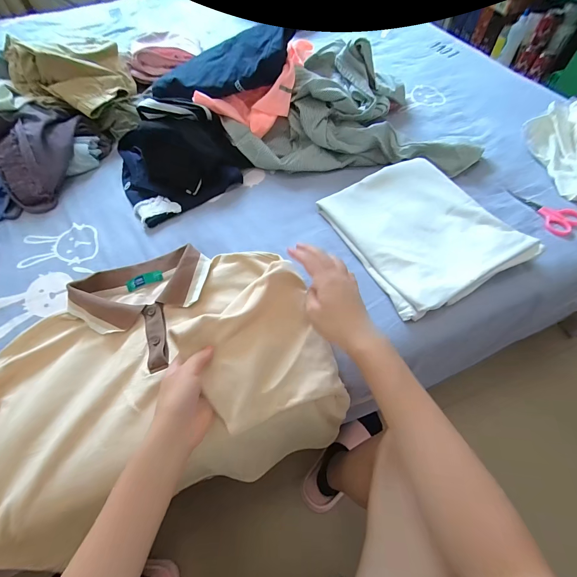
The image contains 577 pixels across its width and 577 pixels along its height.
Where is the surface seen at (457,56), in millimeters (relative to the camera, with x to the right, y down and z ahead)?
(414, -568, 752)

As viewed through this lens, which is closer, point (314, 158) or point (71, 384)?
point (71, 384)

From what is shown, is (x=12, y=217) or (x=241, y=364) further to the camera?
(x=12, y=217)

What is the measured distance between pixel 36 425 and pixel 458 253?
579 mm

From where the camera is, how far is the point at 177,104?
1.794 ft

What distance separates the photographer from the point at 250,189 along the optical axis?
56.0 cm

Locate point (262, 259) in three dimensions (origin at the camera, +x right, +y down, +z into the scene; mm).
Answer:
(-39, -43, 463)

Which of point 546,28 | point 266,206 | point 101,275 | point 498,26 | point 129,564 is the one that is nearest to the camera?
point 129,564

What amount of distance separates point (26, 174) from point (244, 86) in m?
0.41

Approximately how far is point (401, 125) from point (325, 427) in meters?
0.61

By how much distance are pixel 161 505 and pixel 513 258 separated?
511mm

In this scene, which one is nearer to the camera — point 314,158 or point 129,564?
point 129,564

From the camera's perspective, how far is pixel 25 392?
38.3 centimetres

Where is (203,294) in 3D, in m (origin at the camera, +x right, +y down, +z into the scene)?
(-0.123, 0.009, 0.445)

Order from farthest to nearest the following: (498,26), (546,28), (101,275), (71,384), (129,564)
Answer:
(498,26) > (546,28) > (101,275) > (71,384) > (129,564)

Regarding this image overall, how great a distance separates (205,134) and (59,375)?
1.460 feet

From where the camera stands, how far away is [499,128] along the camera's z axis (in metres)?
0.60

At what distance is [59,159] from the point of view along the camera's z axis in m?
0.57

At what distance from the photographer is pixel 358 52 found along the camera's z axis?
574 millimetres

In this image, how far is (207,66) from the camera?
0.58 m

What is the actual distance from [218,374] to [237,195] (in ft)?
1.10

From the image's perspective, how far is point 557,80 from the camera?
3.629ft

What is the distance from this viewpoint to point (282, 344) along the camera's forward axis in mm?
383
